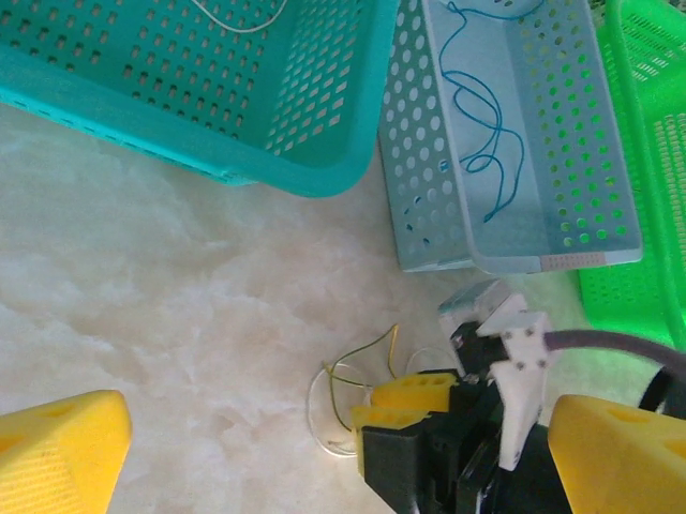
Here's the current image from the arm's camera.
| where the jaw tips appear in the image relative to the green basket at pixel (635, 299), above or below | below |
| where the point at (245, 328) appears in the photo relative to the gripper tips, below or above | above |
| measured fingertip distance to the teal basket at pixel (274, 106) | 0.24 metres |
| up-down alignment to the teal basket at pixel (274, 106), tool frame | up 0.04 metres |
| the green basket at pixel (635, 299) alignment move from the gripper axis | right 0.26 metres, then down 0.12 metres |
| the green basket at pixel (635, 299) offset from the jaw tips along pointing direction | 0.25 metres |
